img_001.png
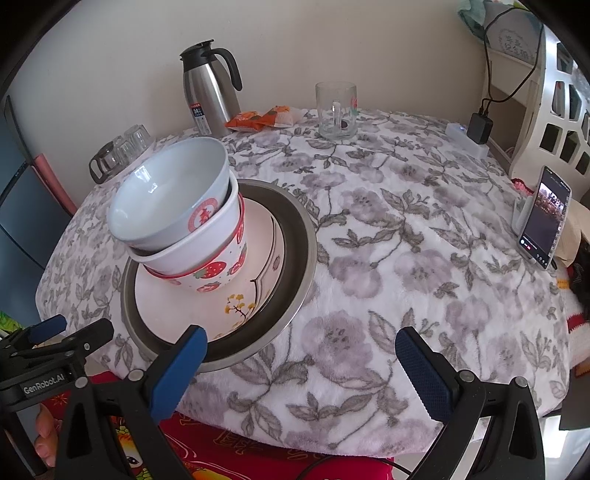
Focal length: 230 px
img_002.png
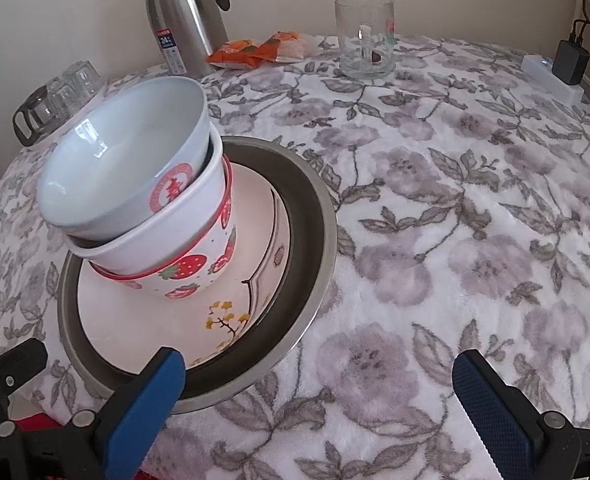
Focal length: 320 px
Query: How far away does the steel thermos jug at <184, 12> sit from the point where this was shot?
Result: 421 millimeters
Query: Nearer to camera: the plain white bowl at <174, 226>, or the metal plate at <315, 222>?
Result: the plain white bowl
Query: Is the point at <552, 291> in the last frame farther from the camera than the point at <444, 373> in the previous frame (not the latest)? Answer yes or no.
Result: yes
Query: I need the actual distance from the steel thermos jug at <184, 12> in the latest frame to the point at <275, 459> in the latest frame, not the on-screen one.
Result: 608 millimeters
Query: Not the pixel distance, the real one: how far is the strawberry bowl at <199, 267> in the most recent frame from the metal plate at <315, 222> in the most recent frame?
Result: 79 millimeters
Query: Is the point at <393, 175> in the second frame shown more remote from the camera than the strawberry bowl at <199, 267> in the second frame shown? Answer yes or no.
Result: yes
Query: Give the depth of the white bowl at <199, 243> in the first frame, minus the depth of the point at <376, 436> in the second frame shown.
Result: -28 millimeters
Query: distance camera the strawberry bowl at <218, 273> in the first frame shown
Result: 185 millimeters
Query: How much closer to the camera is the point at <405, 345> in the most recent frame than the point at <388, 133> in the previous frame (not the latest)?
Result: 201 millimeters
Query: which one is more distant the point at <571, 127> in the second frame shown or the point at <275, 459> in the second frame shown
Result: the point at <571, 127> in the second frame shown
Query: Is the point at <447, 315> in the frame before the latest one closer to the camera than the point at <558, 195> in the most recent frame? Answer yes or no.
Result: yes
